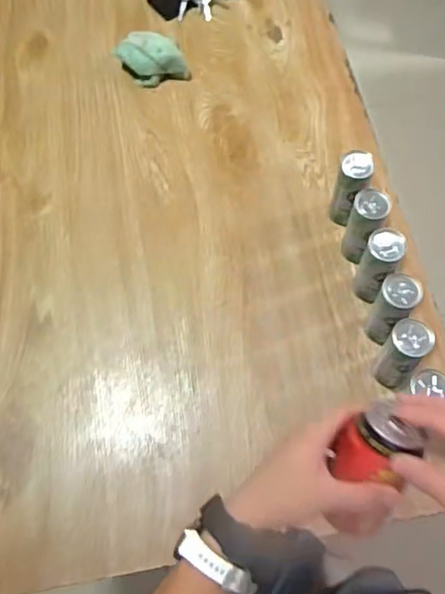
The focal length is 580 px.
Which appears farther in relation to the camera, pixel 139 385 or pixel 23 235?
pixel 23 235

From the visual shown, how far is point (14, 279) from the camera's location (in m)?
0.914

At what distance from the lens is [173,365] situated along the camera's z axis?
2.788 ft

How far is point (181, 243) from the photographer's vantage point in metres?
0.934

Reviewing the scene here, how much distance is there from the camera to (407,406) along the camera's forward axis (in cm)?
47.8

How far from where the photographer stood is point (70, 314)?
0.887m

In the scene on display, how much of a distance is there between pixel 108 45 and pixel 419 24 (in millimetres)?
1661

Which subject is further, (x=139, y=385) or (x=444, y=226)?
(x=444, y=226)

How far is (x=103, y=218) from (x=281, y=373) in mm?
391

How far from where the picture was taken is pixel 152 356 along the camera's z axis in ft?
2.797

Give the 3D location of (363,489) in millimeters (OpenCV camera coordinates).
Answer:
(112, 153, 460)

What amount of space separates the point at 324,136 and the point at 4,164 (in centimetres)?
56.2

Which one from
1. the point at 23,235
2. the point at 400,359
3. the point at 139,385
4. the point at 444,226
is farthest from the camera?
the point at 444,226

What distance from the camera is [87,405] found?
32.30 inches

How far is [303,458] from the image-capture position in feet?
1.550

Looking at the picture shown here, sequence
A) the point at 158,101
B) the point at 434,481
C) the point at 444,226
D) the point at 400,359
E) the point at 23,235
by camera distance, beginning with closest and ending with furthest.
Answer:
1. the point at 434,481
2. the point at 400,359
3. the point at 23,235
4. the point at 158,101
5. the point at 444,226

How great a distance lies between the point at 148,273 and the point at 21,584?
45.4cm

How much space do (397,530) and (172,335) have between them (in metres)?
0.800

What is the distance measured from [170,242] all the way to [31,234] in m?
0.228

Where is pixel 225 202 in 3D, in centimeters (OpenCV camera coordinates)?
(0.6, -15.8, 96.5)

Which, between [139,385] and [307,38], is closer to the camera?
[139,385]

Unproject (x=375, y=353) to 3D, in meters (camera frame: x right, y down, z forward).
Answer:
(0.227, 0.083, 0.852)

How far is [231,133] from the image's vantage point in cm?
102.3
